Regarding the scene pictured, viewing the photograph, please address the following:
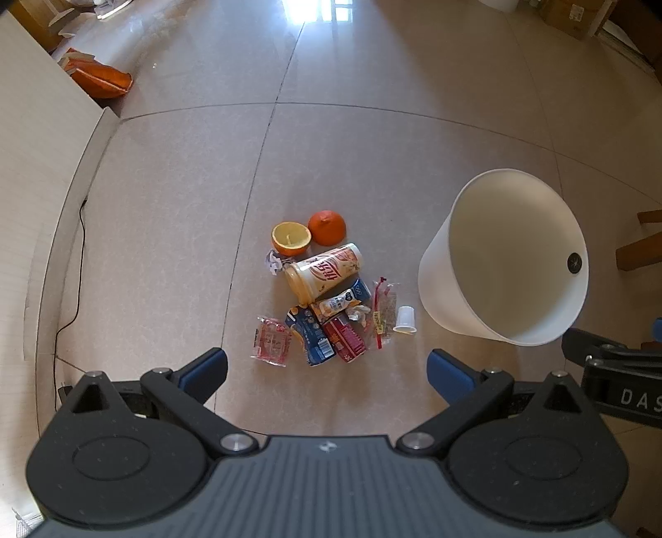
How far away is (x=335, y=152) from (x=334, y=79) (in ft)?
0.887

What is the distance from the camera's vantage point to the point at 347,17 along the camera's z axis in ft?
2.636

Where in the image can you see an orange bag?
(101, 81)

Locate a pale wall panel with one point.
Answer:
[37,165]

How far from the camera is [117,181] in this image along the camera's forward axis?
2.199 feet

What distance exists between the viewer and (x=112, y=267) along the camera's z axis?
618 mm

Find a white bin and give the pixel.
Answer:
(438, 285)

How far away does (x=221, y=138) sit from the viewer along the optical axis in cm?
68.5

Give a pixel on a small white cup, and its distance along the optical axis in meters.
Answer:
[404, 320], 0.550 meters

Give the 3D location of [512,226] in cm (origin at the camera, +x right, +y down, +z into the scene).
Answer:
(31.1, -9.0, 45.7)

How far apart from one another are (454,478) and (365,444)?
0.022 meters

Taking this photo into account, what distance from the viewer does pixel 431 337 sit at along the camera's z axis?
0.557 metres

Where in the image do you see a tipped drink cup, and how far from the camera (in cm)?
(325, 271), 53.8 cm

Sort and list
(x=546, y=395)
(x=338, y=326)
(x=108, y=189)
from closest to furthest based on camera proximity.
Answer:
(x=546, y=395), (x=338, y=326), (x=108, y=189)

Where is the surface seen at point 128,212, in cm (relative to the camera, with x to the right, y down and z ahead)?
(-51.7, -16.9, 64.6)

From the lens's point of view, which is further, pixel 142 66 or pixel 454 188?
pixel 142 66

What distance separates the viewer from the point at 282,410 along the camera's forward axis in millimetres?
548

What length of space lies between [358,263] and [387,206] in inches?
6.27

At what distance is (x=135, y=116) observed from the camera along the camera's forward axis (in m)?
0.723

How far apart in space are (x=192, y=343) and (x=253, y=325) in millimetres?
140

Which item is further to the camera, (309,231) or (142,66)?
(142,66)

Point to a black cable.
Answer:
(79, 289)

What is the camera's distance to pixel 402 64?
2.385 ft
